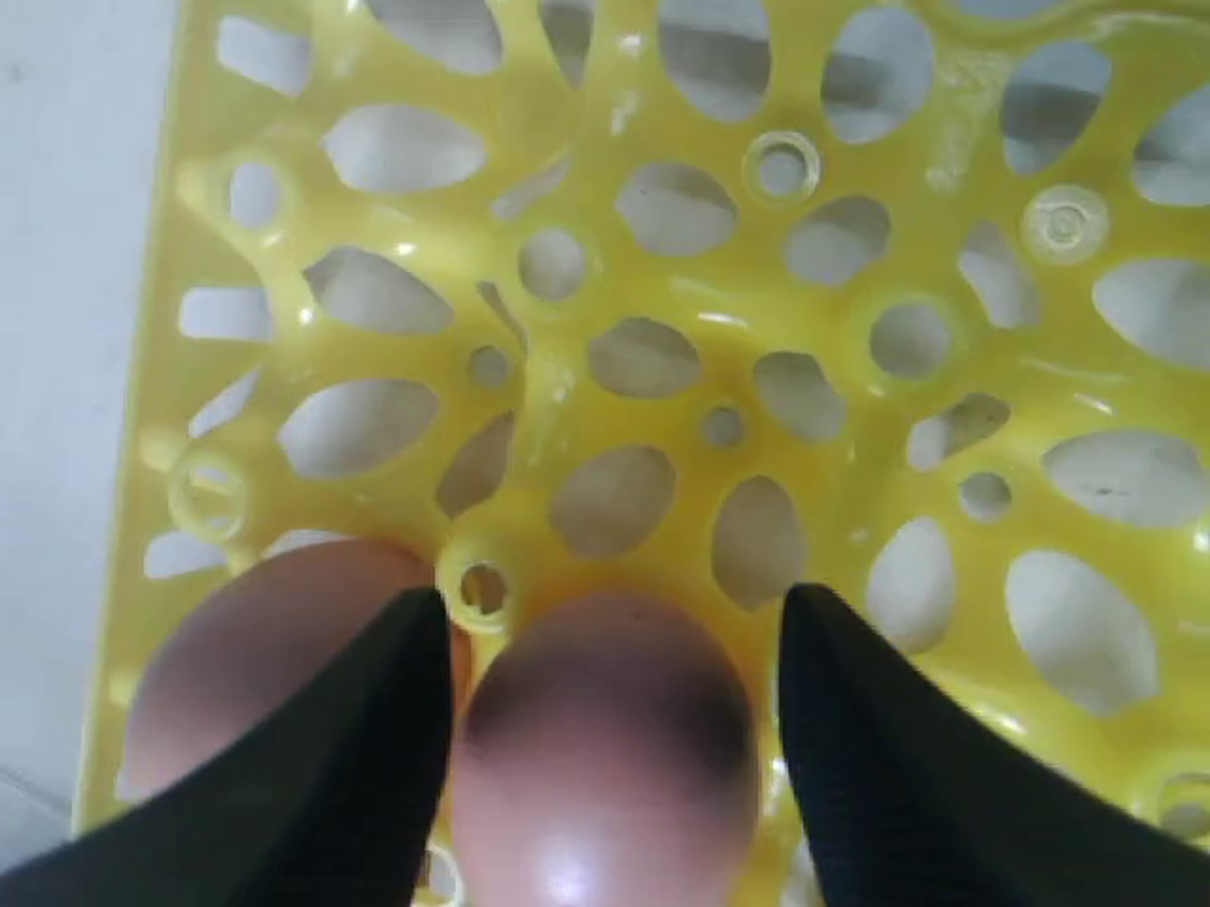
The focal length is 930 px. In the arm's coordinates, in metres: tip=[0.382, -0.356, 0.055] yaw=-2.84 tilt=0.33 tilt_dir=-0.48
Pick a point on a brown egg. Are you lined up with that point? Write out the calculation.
Brown egg: pixel (602, 792)
Going straight down, the gripper lands at: (614, 659)
Gap right in the image ≈ 0.002 m
Gap up in the image ≈ -0.010 m
Image right, in the arm's axes = (cos(yaw), sin(yaw)) = (cos(-2.84), sin(-2.84)) = (-0.955, -0.297)
Image up, in the arm's axes = (-sin(yaw), cos(yaw)) = (0.297, -0.955)
Move = gap right × image right + gap up × image up = 0.002 × (-0.955, -0.297) + (-0.010) × (0.297, -0.955) = (-0.005, 0.009) m
New position = tip + move = (0.382, -0.356) + (-0.005, 0.009) = (0.377, -0.347) m
Length of the move = √((-0.005)² + 0.009²) = 0.010 m
Lined up (within 0.02 m)? 0.010 < 0.02, so yes
